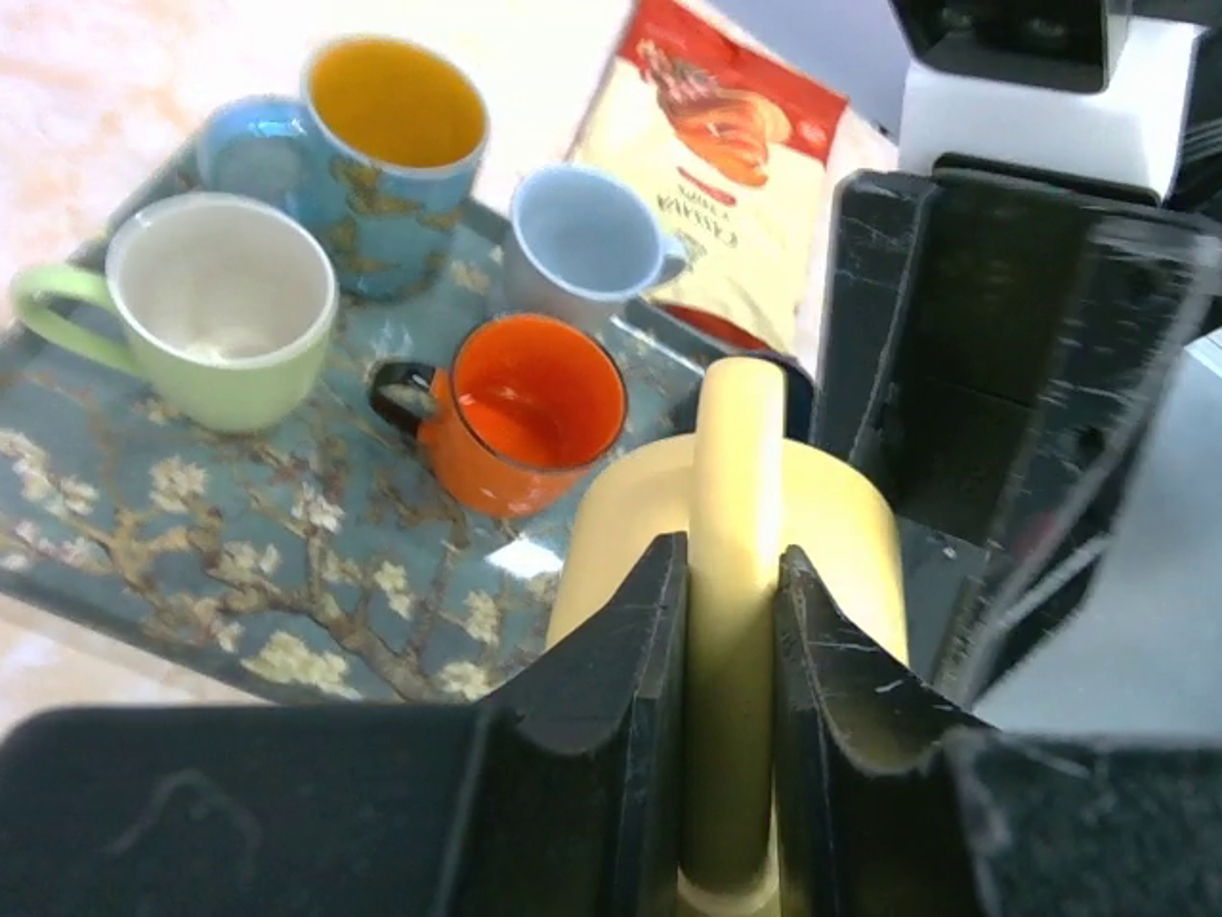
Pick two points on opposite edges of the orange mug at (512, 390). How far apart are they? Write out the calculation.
Real span ~ 10.4 cm
Edges: (431, 464), (579, 331)
Span in the image = sqrt((579 - 431)**2 + (464 - 331)**2) = 199 px
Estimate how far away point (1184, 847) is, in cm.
3.0
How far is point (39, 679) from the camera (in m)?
0.35
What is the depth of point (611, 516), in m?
0.17
